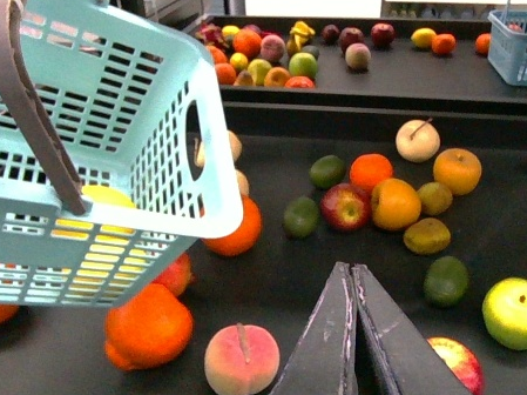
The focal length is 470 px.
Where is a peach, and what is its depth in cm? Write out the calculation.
Position in the image: (242, 355)
Opposite edges: (205, 372), (278, 348)
Size in pixels = √((278 - 205)² + (372 - 348)²) = 77 px
Real size ≈ 8.4 cm
Distance from the camera = focal length × real size / size in pixels = 470 × 8.4 / 77 = 51.3 cm
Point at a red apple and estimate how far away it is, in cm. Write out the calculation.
Position in the image: (346, 202)
Opposite edges: (324, 218), (369, 195)
Size in pixels = √((369 - 324)² + (218 - 195)²) = 51 px
Real size ≈ 8.6 cm
Distance from the camera = focal length × real size / size in pixels = 470 × 8.6 / 51 = 79.3 cm
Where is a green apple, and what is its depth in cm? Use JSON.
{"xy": [518, 308], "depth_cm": 57.8}
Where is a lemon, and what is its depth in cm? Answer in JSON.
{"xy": [421, 38], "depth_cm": 193.6}
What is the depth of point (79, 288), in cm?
44.8
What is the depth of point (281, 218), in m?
0.837
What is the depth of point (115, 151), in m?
0.606
